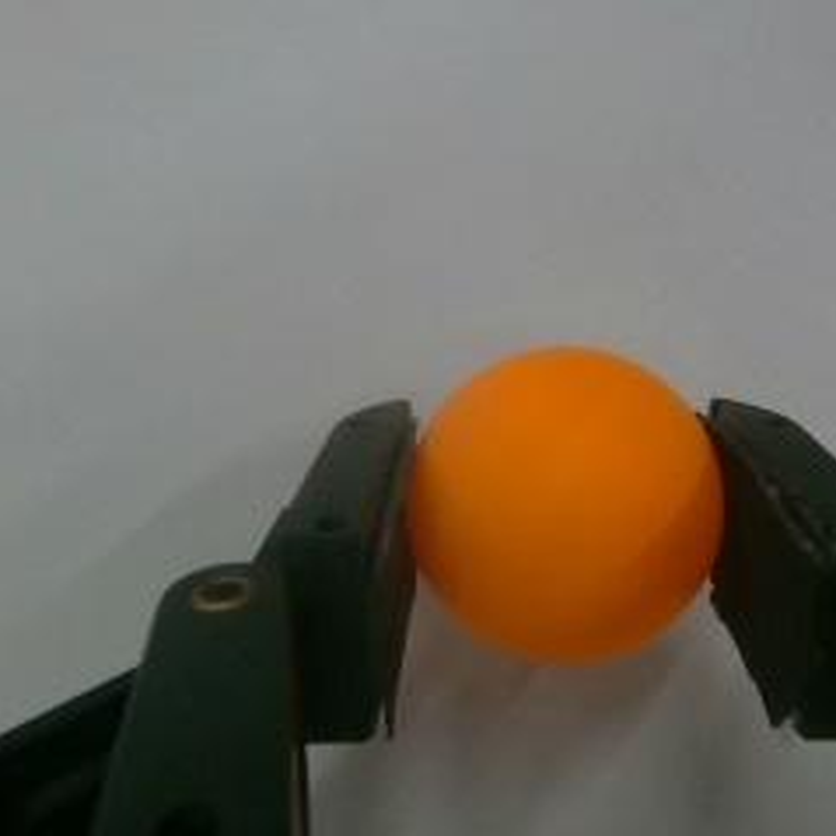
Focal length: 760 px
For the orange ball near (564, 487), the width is 0.03 metres.
